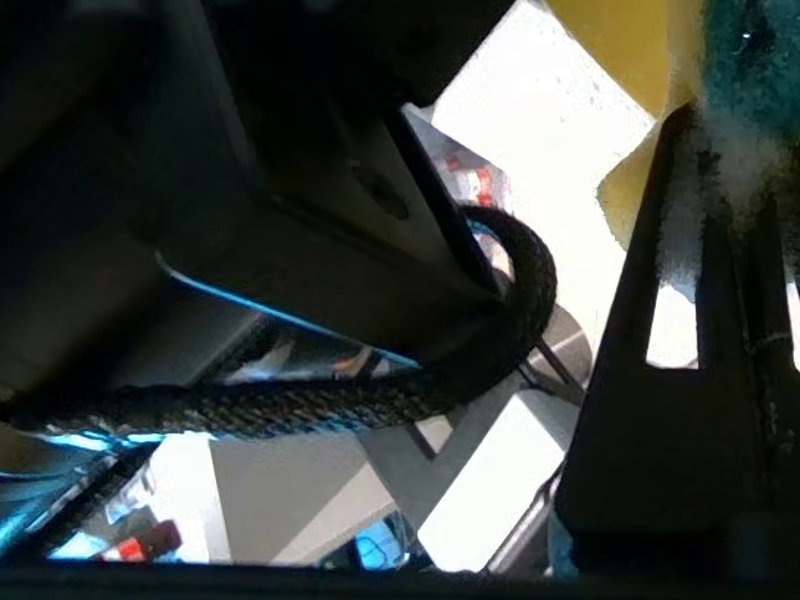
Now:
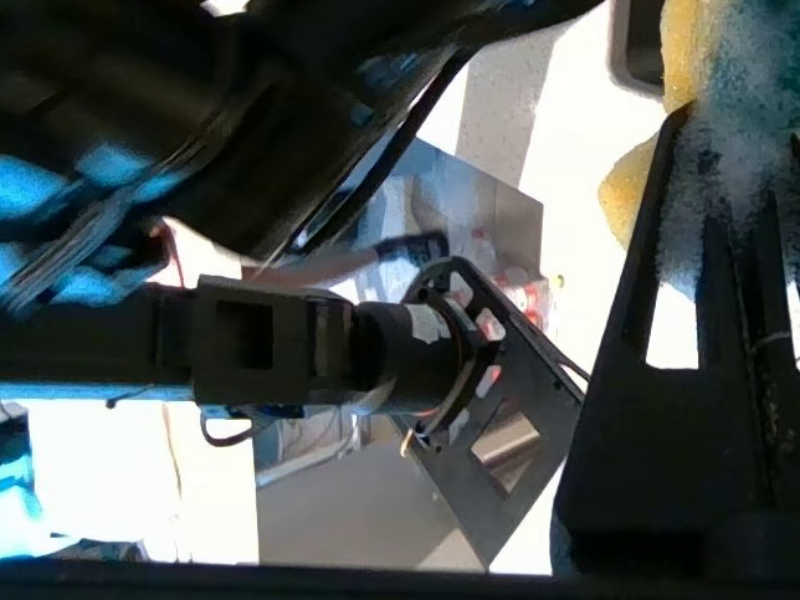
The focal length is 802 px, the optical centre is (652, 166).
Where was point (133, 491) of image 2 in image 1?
hidden
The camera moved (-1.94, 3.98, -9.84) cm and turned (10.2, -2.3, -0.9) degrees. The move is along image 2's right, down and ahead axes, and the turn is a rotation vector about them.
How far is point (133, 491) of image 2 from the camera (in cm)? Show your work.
Same point in image 1: hidden, so can't triangulate
Estimated depth ≈ 146.1 cm
